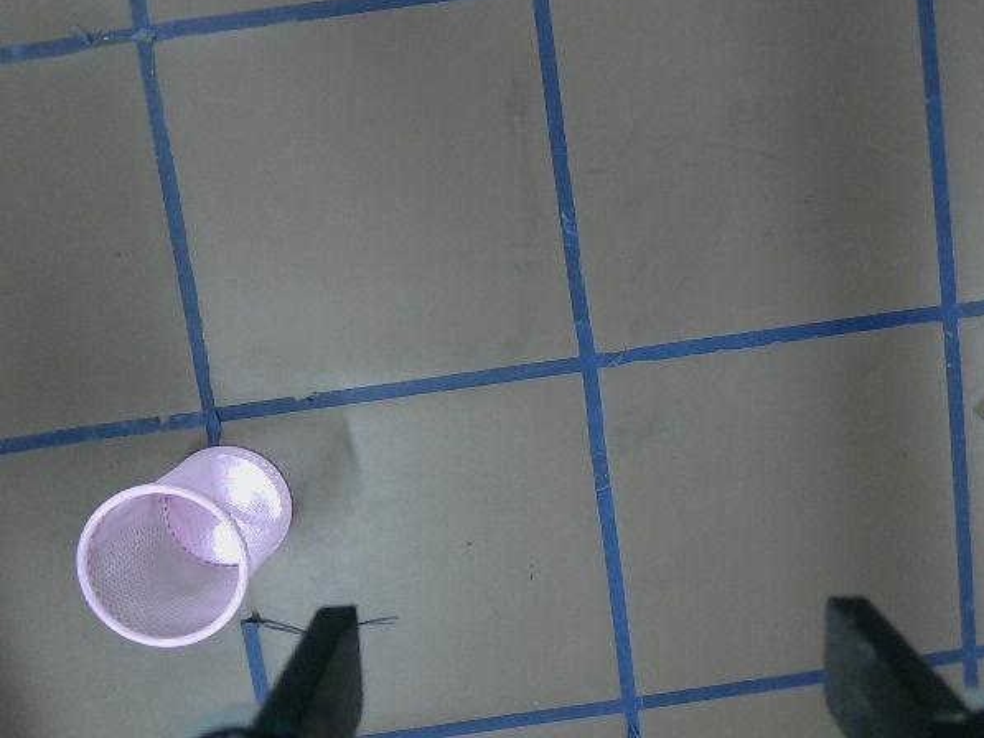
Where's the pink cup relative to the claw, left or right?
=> Left
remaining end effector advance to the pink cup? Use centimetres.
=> ~31.8 centimeters
